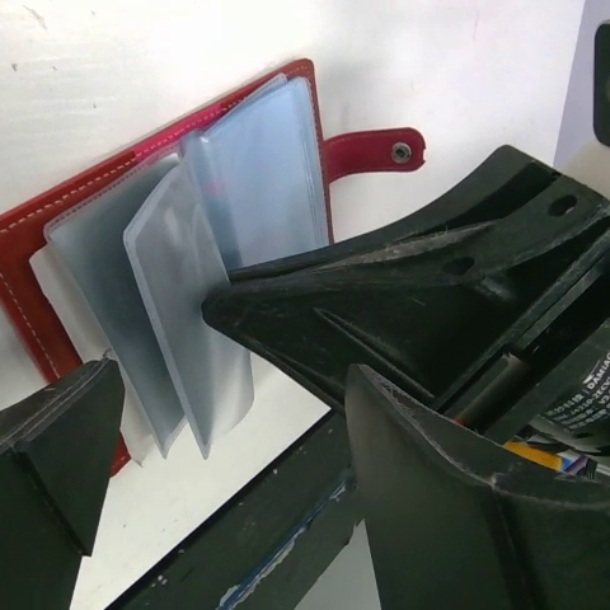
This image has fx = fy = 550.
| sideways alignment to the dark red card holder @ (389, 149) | 3 inches right |
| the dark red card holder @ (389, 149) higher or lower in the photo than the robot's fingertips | higher |
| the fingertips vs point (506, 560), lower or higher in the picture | higher |
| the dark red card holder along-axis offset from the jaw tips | 5 inches |
